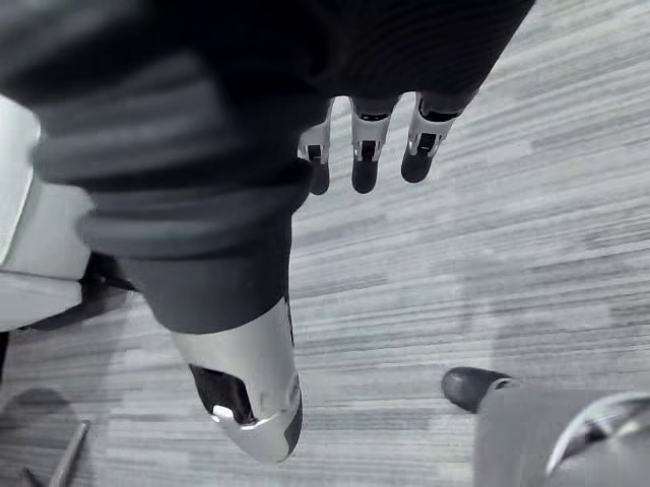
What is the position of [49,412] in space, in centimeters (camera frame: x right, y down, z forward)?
(-88.7, 52.6, 100.1)

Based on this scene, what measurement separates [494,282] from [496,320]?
64mm

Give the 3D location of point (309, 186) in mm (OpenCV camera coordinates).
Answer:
(-2, -16, 70)

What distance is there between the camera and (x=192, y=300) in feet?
0.199

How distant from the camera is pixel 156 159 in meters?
0.044

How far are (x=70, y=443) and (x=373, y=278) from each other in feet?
3.371

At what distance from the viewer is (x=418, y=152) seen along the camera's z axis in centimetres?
15.6

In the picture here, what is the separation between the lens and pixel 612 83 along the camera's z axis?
0.523m

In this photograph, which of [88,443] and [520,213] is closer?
[520,213]

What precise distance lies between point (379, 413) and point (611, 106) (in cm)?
67.3

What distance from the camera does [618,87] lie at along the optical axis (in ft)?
1.697

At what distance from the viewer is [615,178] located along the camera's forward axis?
48.8 centimetres

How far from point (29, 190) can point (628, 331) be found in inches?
45.15

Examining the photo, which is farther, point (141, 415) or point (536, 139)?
point (141, 415)

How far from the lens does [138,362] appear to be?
0.874 metres

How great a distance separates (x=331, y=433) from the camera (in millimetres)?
581

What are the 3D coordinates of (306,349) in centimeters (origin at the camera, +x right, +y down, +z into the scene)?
(-2.2, 20.1, 64.6)

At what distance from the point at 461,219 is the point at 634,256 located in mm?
250

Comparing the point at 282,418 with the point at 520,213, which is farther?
the point at 520,213

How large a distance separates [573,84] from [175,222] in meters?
0.765

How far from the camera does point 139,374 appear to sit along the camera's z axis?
2.824ft

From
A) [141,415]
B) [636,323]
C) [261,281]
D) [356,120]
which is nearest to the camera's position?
[261,281]

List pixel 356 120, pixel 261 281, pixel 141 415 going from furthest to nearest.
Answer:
1. pixel 141 415
2. pixel 356 120
3. pixel 261 281
